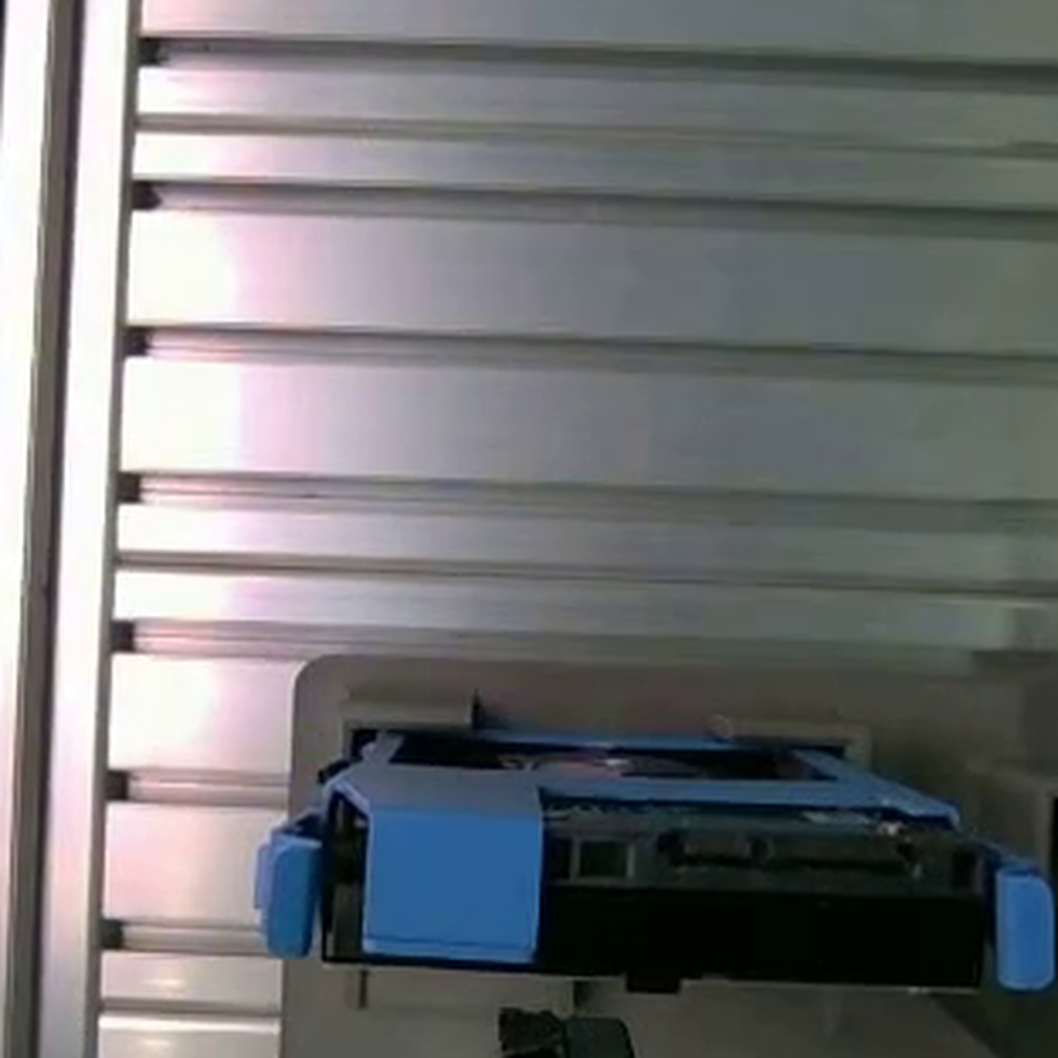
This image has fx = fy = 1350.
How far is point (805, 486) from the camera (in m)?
0.357
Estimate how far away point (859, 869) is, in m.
0.202
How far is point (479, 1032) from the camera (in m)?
0.342
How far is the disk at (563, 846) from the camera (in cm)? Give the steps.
Actual span ~ 11.4 cm
Edges: (282, 825), (1050, 883)
Span in pixels = sqrt((1050 - 282)**2 + (883 - 825)**2) = 770 px
Depth = focal length * actual span / span in pixels = 1350 * 11.4 / 770 = 20.0 cm
